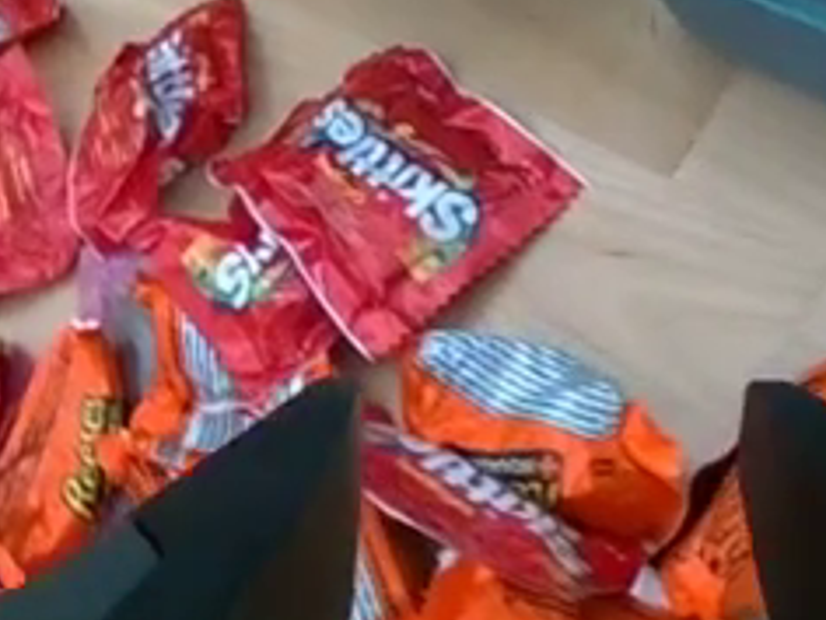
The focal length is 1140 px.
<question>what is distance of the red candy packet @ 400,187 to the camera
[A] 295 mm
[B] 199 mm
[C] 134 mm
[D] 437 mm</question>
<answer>[A]</answer>
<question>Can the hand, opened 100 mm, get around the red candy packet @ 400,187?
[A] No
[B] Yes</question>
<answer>[B]</answer>
